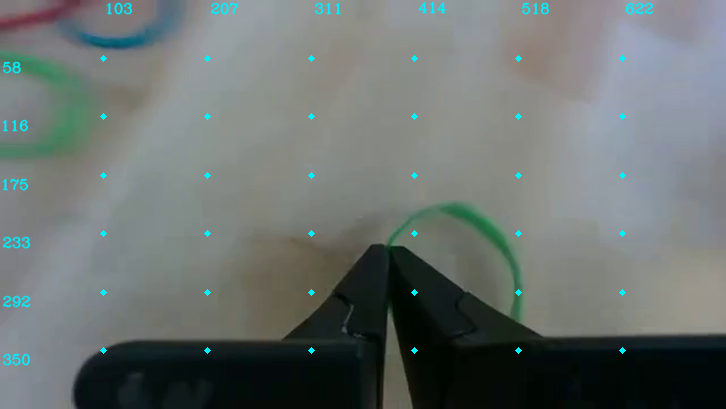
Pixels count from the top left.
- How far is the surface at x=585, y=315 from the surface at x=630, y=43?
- 4.5 inches
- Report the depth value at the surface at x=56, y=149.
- 4.2 inches
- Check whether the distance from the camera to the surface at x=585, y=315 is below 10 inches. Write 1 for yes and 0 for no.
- 1
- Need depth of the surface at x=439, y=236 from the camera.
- 4.8 inches
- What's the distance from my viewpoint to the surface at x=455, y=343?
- 2.4 inches
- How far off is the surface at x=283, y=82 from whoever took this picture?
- 4.8 inches
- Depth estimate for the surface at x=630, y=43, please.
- 6.1 inches
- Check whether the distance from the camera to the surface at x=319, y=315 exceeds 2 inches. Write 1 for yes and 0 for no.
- 1
